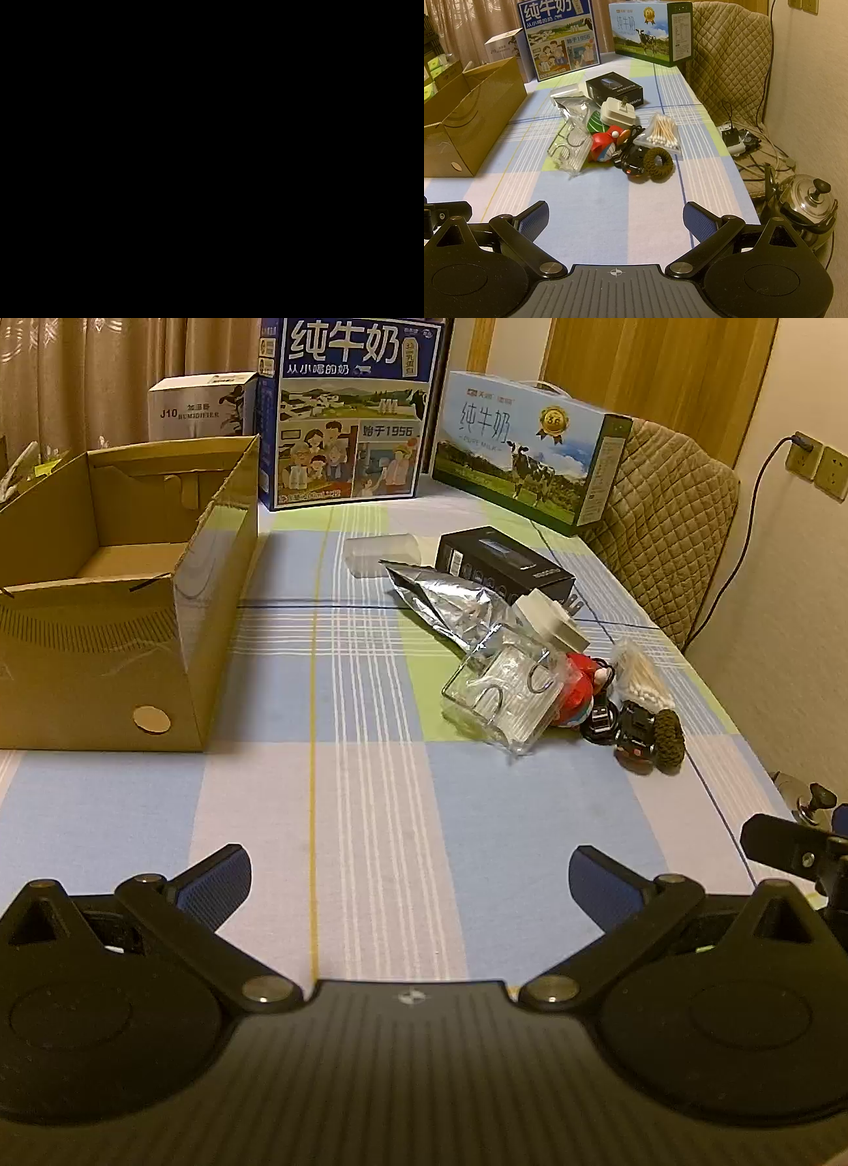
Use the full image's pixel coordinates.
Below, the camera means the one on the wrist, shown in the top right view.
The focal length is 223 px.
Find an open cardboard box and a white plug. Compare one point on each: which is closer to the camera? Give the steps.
Open cardboard box: at (459, 123), depth ≈ 32.9 cm
White plug: at (618, 115), depth ≈ 38.9 cm
Depths: 32.9 < 38.9
Answer: open cardboard box
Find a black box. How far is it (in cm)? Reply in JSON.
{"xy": [615, 89], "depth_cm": 45.9}
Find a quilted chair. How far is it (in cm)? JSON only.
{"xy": [729, 64], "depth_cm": 75.8}
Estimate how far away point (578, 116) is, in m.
0.429
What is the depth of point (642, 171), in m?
0.307
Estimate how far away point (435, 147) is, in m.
0.318
